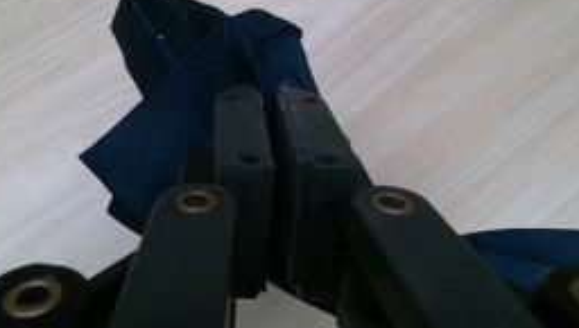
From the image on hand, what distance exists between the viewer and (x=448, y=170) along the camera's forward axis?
21.7cm

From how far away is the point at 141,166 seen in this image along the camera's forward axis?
0.118 metres

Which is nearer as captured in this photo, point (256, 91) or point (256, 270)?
point (256, 270)

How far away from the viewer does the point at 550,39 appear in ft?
0.791

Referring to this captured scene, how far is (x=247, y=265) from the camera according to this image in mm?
86

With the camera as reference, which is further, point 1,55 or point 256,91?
point 1,55

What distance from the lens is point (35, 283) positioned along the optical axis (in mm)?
59

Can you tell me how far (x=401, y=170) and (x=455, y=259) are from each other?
151 millimetres

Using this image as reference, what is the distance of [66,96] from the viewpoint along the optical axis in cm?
21.4

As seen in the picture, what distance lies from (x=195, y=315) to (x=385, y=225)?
0.103ft

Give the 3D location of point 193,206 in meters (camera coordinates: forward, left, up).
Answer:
(0.076, 0.015, -0.007)

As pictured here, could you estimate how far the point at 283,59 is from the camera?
0.134 meters

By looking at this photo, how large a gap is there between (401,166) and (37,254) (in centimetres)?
15.6

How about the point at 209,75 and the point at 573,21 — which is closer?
the point at 209,75

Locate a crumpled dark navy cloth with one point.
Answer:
[170,73]

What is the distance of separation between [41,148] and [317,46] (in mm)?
134

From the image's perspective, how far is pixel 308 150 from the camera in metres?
0.086

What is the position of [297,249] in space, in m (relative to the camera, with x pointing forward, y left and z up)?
(0.087, -0.001, -0.015)
